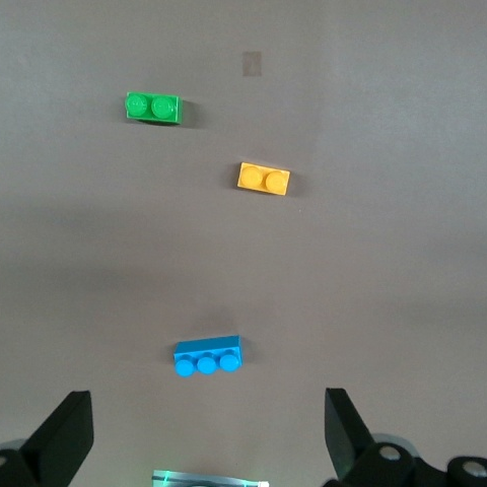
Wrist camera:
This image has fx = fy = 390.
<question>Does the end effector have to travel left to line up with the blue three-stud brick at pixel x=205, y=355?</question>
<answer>yes</answer>
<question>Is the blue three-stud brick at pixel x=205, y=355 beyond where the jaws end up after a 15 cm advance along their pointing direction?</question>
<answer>yes</answer>
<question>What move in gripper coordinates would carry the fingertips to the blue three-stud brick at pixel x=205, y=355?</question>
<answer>left: 3.3 cm, then down: 12.4 cm, then forward: 38.2 cm</answer>
